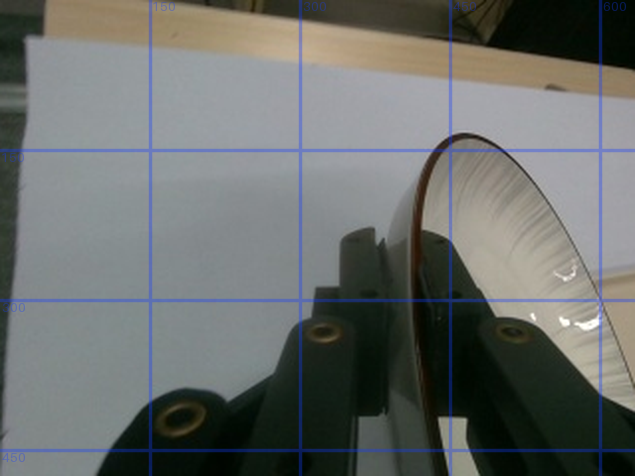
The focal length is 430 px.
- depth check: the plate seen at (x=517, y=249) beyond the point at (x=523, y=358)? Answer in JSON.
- {"answer": true}
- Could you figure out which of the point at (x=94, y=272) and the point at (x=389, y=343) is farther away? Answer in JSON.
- {"answer": "point at (x=94, y=272)"}
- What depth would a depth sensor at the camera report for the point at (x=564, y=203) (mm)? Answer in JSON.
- {"answer_mm": 368}
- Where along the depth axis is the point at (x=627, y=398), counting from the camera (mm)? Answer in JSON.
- {"answer_mm": 172}
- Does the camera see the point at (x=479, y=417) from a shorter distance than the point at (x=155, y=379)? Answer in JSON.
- {"answer": true}
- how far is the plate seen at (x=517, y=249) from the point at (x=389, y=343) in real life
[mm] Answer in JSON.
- {"answer_mm": 128}
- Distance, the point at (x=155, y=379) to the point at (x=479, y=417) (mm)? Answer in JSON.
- {"answer_mm": 173}
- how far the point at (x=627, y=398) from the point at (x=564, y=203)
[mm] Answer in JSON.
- {"answer_mm": 237}
